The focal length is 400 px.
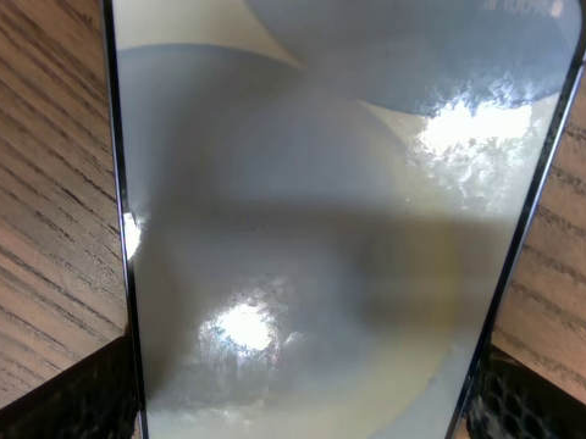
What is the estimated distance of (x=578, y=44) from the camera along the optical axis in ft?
0.219

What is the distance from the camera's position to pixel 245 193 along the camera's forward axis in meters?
0.077

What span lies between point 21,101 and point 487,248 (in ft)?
0.314

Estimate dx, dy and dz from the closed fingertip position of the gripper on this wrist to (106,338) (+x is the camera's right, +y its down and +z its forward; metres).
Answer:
(-0.049, -0.005, 0.004)

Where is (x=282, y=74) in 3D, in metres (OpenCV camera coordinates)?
(-0.002, -0.025, 0.069)

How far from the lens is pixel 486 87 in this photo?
6.8cm

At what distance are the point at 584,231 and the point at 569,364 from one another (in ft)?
0.120

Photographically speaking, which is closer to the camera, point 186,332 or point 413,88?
point 413,88

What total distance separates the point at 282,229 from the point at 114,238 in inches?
1.48

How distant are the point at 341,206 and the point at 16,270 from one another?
75mm

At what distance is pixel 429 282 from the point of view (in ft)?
0.270

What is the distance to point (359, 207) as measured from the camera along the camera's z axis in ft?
0.252

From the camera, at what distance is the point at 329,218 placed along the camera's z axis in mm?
78

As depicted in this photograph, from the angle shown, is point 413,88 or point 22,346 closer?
point 413,88

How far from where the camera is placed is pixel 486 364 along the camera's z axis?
84 millimetres

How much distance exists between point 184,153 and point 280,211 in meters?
0.021

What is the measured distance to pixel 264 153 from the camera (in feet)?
0.242

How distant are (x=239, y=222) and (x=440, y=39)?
0.160 feet

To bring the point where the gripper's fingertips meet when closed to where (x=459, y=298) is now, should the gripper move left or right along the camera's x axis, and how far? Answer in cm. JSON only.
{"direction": "right", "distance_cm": 3.3}

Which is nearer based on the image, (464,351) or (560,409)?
(560,409)

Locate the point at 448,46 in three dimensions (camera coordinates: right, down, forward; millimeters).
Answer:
(26, -29, 66)

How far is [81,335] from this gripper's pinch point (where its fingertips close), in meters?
0.055

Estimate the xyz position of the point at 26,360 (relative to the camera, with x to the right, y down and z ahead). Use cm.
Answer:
(-6.8, 3.6, 10.3)

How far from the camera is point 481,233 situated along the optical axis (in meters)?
0.079
